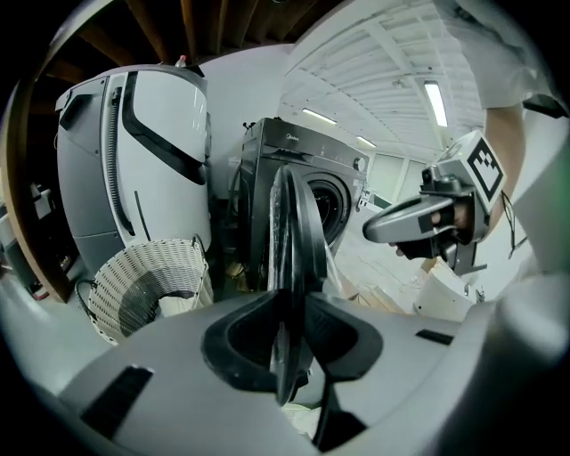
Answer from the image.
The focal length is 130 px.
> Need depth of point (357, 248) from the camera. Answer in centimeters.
The camera is 214.9 cm from point (357, 248).
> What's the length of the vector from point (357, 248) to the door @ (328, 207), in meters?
1.839 m or so.
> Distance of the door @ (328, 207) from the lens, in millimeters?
Close to 696 mm.
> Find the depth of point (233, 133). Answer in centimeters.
138.3 cm.
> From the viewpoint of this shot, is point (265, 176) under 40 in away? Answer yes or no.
yes
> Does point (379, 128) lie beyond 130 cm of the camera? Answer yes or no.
yes
